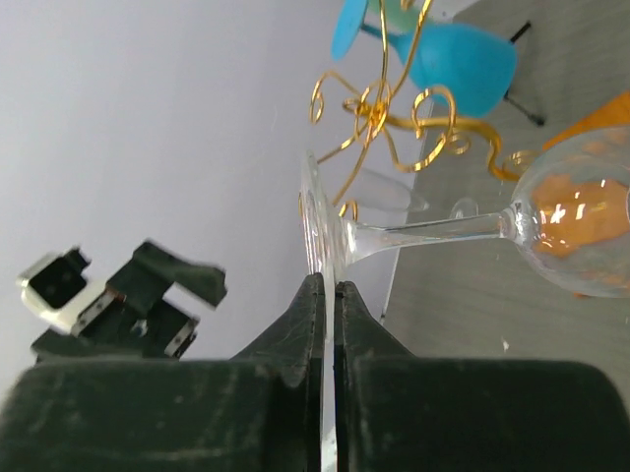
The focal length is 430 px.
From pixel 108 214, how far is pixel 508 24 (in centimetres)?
75.9

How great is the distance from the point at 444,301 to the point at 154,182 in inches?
21.56

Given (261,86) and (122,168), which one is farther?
(261,86)

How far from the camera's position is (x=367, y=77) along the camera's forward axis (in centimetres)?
90.3

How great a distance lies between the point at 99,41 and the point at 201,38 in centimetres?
16.6

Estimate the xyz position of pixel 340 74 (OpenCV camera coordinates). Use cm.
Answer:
(5.3, -33.4, 87.6)

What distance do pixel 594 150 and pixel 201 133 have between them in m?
0.732

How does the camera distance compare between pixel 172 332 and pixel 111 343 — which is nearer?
pixel 111 343

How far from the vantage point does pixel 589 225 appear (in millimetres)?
142

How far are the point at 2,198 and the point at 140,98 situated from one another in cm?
26.6

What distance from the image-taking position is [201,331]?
817 millimetres

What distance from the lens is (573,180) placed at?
146 mm

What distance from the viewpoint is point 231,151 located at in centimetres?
81.5

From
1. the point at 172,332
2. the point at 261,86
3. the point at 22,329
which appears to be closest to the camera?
the point at 172,332

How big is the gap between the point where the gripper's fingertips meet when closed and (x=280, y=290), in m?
0.727

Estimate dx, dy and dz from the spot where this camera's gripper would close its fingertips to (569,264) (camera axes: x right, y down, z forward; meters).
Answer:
(0.088, -0.007, 0.002)

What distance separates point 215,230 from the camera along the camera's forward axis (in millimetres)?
814

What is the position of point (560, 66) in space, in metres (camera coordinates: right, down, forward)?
(0.349, -0.241, 0.580)

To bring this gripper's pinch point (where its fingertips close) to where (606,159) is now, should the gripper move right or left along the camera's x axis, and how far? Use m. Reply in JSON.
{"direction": "right", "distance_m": 0.098}

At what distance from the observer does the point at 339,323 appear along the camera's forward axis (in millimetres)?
100

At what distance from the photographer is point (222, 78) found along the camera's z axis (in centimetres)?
80.0

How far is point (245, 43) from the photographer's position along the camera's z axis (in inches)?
31.90

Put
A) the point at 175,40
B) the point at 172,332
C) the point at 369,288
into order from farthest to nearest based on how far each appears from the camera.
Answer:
the point at 369,288 → the point at 175,40 → the point at 172,332

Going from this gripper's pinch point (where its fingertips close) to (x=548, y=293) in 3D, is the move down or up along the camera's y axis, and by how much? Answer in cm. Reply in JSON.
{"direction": "down", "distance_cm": 5.6}

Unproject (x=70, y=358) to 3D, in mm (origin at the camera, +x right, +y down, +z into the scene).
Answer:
(-201, 101, 360)

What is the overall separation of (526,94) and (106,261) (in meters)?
0.739

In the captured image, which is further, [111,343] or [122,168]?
[122,168]
